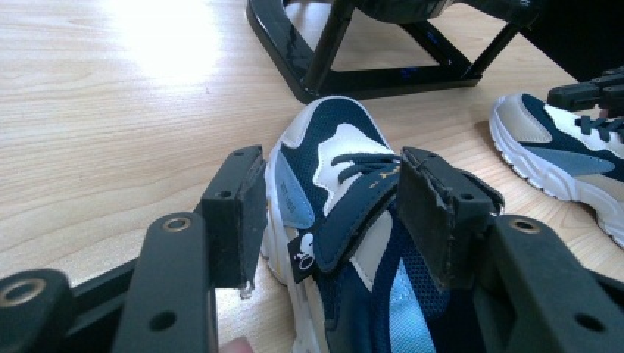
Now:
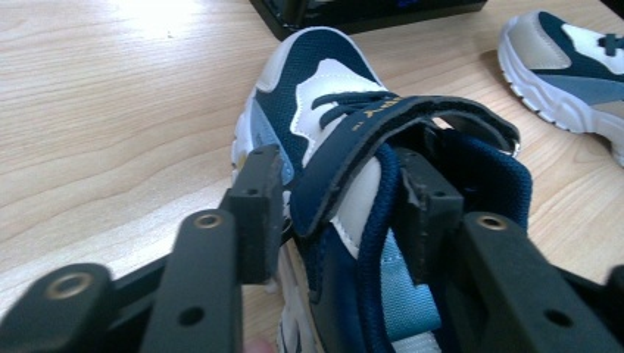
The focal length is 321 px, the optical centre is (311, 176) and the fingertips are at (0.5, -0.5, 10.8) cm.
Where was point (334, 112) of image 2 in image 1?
[351, 170]
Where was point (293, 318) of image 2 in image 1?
[305, 349]
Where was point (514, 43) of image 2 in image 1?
[502, 118]
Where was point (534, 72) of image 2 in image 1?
[522, 144]
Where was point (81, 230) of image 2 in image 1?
[121, 255]
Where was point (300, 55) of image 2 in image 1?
[322, 118]
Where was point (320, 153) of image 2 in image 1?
[340, 204]
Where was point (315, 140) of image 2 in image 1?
[334, 192]
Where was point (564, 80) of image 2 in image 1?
[548, 152]
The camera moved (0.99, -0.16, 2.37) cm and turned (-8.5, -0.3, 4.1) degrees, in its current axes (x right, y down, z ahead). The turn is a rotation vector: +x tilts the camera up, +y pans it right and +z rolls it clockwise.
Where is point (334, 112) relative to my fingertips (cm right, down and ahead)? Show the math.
Same point in image 1: (351, 170)
Lens distortion: small
With the camera's turn undone = (351, 170) rotated by (8.5, 0.3, -4.1) degrees = (351, 119)
Shift in x = 351 - 334 = 17 px
Pixels from centre = 351 - 311 = 40 px
Depth = (focal length · move right - pixels from centre · move ahead) / shift = (321 · 0.99 - 40 · 2.37) / 17 = (317.79 - 94.8) / 17 = 222.99 / 17 = 13.1 cm
Right of the camera = (x - centre x) · depth / focal length = (334 - 311) · 13.1 / 321 = 0.9 cm
Down from the camera = (y - centre y) · depth / focal length = (112 - 176) · 13.1 / 321 = -2.6 cm
Offset = (right, down, depth) - fingertips = (0.9, -2.6, 13.1) - (0.5, -0.5, 10.8) = (0.4, -2.1, 2.3) cm
Between the fingers? no
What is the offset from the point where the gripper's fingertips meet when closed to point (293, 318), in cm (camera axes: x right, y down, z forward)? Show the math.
Same point in image 1: (305, 349)
Lens distortion: small
With the camera's turn undone = (305, 349) rotated by (8.5, 0.3, -4.1) degrees = (317, 292)
Shift in y = 292 - 318 = -26 px
Pixels from centre = 292 - 176 = 116 px
Depth = (focal length · move down - pixels from centre · move ahead) / shift = (321 · (-0.16) - 116 · 2.37) / (-26) = (-51.36 - 274.92) / (-26) = -326.28 / (-26) = 12.5 cm
Right of the camera = (x - centre x) · depth / focal length = (293 - 311) · 12.5 / 321 = -0.7 cm
Down from the camera = (y - centre y) · depth / focal length = (318 - 176) · 12.5 / 321 = 5.5 cm
Offset = (right, down, depth) - fingertips = (-0.7, 5.5, 12.5) - (0.5, -0.5, 10.8) = (-1.2, 6.0, 1.7) cm
Between the fingers? no
